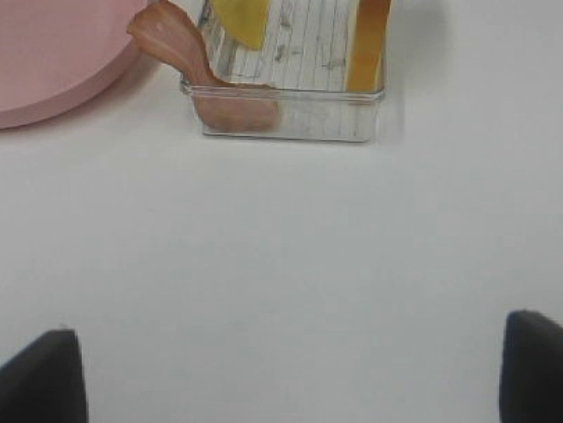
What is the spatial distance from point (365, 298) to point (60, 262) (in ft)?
0.598

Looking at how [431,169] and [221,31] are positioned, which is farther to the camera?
[221,31]

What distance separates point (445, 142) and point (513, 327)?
14.35 inches

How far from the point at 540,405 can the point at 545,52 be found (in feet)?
1.533

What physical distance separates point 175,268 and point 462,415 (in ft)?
0.584

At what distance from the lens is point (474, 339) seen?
377mm

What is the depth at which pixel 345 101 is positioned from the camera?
0.438 metres

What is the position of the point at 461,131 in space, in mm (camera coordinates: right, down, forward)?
(123, -55, 472)

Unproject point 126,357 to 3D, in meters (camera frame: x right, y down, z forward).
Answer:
(-0.083, 0.078, 0.379)

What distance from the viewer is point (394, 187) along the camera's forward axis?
0.444m

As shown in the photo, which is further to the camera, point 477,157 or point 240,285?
point 477,157

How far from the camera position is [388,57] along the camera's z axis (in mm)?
523

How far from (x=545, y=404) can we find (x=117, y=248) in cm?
34.8

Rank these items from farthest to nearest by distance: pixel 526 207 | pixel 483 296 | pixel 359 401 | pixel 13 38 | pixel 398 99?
1. pixel 13 38
2. pixel 398 99
3. pixel 526 207
4. pixel 483 296
5. pixel 359 401

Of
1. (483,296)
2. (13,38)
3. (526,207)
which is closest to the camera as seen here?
(483,296)

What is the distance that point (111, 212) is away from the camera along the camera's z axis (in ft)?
1.444

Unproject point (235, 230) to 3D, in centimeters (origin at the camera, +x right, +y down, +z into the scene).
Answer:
(-2.9, 1.2, 42.7)

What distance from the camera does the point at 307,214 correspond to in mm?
433

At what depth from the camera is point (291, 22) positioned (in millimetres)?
551

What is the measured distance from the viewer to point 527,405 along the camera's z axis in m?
0.110

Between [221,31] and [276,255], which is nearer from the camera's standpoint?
[276,255]

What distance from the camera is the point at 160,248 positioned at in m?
0.422

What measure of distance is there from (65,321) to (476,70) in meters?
0.333
